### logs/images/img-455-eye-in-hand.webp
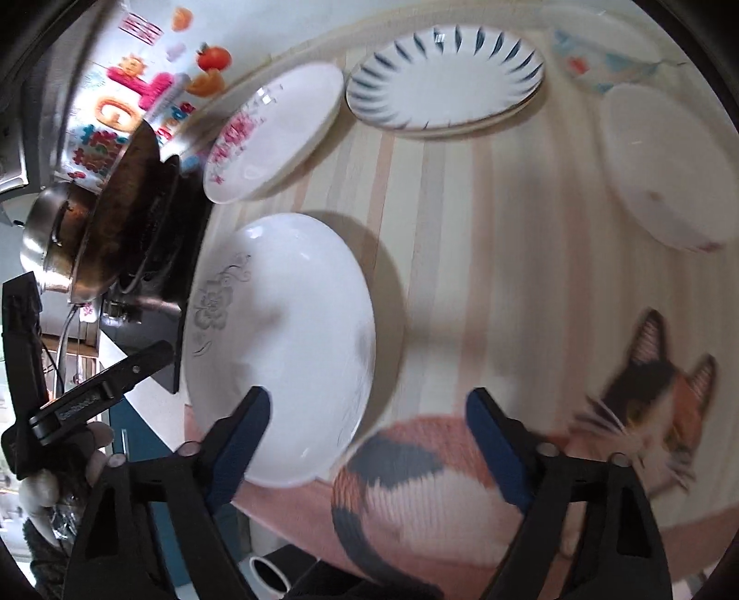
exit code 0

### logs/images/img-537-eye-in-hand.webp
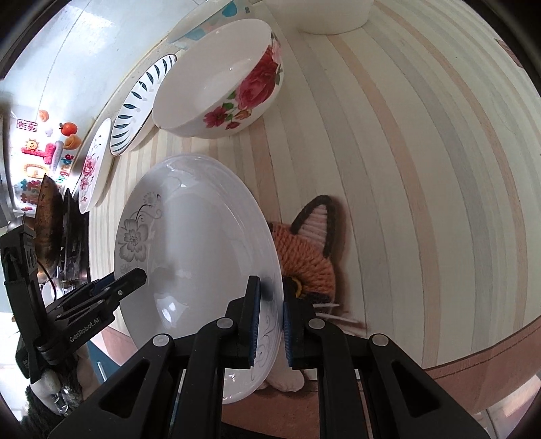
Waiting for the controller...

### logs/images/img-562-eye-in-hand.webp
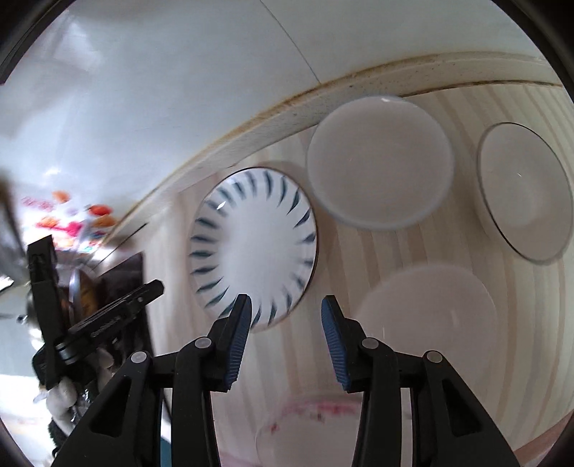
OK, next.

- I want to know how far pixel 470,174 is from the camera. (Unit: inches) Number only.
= 6
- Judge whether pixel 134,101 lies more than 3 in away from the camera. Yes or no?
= yes
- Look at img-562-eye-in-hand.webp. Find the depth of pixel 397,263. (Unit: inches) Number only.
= 7
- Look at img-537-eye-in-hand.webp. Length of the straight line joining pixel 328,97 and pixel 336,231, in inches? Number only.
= 3
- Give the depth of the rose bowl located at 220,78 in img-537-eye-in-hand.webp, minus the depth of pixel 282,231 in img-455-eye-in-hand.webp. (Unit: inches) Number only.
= -3
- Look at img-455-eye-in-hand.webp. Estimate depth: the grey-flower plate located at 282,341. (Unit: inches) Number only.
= 8
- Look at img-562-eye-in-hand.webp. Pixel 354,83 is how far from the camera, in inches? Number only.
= 6
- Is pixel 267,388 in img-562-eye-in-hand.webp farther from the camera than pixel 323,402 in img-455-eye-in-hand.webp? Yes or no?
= yes
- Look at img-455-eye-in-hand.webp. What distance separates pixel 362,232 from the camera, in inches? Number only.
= 7
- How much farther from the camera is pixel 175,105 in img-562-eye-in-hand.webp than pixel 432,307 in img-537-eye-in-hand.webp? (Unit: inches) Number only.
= 3
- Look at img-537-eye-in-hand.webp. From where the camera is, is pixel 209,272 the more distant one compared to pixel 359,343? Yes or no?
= yes
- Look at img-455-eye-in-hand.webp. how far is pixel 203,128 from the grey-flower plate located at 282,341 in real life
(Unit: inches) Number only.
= 17
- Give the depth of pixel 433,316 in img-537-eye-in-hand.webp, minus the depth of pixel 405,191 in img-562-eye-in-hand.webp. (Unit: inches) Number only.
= -4
